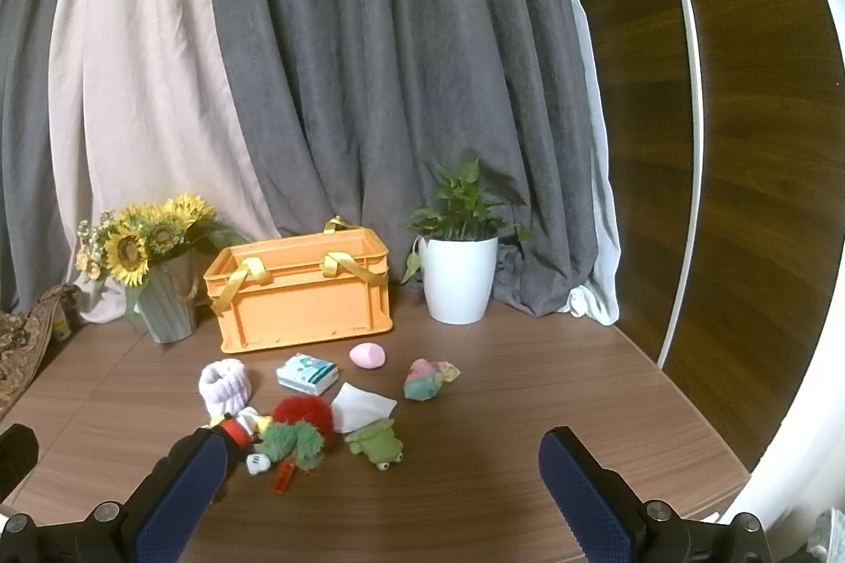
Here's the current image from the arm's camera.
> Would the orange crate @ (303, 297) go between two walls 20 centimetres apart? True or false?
false
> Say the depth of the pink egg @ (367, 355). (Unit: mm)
535 millimetres
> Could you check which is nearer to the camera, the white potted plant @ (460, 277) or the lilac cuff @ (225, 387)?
the lilac cuff
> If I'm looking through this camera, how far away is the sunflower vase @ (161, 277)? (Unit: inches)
23 inches
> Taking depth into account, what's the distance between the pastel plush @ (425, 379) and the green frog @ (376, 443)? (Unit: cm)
11 centimetres
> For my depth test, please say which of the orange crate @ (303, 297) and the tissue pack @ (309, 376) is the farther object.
the orange crate
